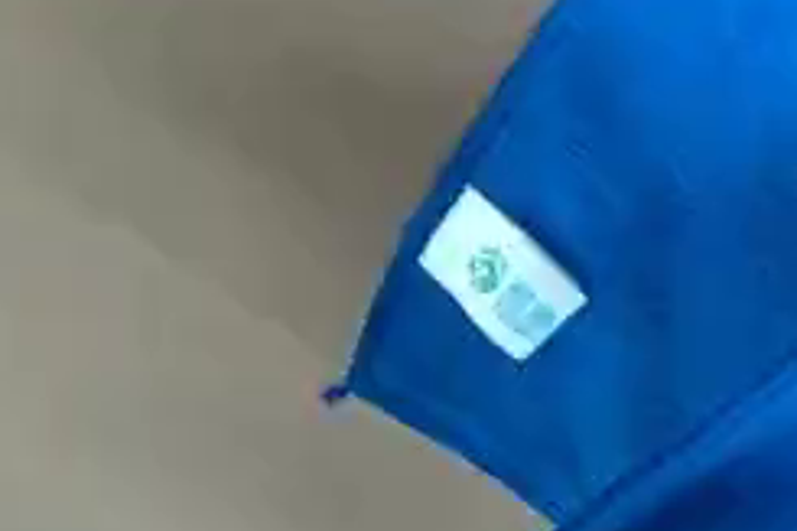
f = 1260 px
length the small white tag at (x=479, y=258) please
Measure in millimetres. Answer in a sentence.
Measured along its longest side, the small white tag at (x=479, y=258) is about 33 millimeters.
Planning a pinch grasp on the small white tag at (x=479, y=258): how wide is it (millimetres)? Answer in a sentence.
The true width of the small white tag at (x=479, y=258) is 22 millimeters.
